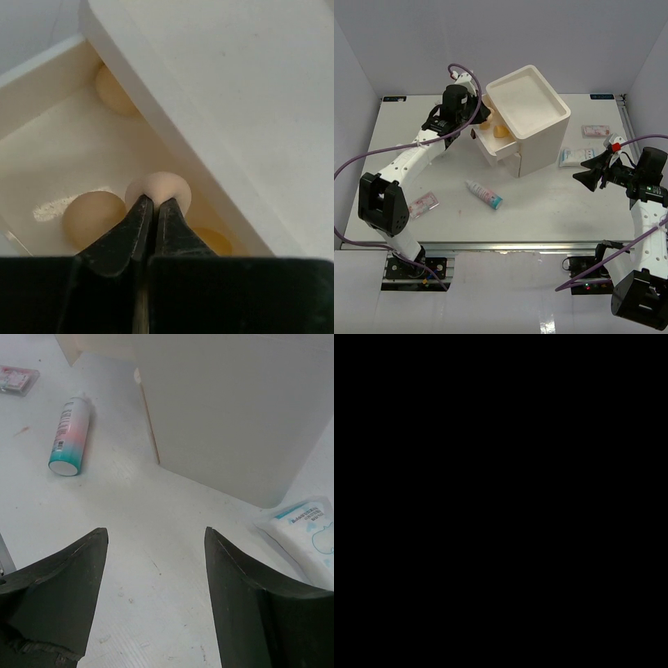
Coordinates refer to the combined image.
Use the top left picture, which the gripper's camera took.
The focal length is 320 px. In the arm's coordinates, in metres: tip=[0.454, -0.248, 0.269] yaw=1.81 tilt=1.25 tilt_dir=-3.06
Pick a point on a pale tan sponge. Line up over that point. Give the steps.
Pale tan sponge: at (161, 186)
Where the gripper would land: (155, 205)
Offset right in the image ≈ -0.003 m
Offset up in the image ≈ 0.006 m
Image right, in the arm's axes = (cos(yaw), sin(yaw)) = (cos(1.81), sin(1.81)) = (-0.237, 0.972)
Image up, in the arm's axes = (-sin(yaw), cos(yaw)) = (-0.972, -0.237)
Move = offset right × image right + offset up × image up = -0.003 × (-0.237, 0.972) + 0.006 × (-0.972, -0.237) = (-0.005, -0.004) m
New position = tip + move = (0.454, -0.248) + (-0.005, -0.004) = (0.449, -0.252) m
Length of the move = √((-0.005)² + (-0.004)²) = 0.006 m
Lined up already (within 0.02 m)? 0.006 < 0.02, so yes
